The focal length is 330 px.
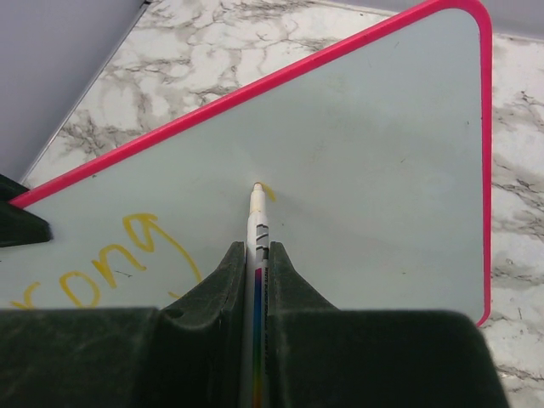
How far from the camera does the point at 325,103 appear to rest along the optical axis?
0.170 m

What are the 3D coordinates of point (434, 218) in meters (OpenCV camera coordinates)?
(0.110, 0.008, 0.228)

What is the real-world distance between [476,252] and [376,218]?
0.332 ft

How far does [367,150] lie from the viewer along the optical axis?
18.9 cm

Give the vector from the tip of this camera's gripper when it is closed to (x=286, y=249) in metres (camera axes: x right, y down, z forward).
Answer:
(0.014, 0.009, 0.069)

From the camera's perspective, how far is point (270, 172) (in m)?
0.186

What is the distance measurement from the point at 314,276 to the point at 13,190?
0.184 metres

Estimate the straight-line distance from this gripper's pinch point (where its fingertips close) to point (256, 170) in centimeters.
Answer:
5.2

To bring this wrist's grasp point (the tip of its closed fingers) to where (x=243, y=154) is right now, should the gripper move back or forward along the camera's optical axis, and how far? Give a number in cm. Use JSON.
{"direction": "forward", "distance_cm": 2.8}

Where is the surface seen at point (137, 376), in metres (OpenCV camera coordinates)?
(-0.013, 0.016, 0.031)

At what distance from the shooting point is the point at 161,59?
57.7 cm

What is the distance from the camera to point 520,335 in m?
0.327

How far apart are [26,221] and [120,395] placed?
181 mm

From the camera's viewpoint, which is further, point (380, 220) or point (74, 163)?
point (74, 163)

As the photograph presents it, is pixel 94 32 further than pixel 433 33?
Yes

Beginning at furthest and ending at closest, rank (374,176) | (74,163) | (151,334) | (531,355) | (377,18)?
(74,163) → (377,18) → (531,355) → (374,176) → (151,334)

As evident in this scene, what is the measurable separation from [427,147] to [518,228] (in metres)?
0.248

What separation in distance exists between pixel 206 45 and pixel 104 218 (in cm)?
47.1

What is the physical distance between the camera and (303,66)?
158mm

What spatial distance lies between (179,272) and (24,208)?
91mm

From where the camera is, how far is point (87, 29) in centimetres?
60.4

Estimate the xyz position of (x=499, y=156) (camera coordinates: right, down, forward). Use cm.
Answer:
(26.5, -5.8, 38.9)

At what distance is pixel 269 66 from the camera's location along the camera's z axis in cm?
51.3

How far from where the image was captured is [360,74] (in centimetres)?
16.5

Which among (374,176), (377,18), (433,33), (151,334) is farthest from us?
(377,18)

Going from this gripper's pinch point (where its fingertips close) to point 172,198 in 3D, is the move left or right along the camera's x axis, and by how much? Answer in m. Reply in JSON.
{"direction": "left", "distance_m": 0.050}

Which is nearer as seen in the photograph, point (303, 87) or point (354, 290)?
point (303, 87)
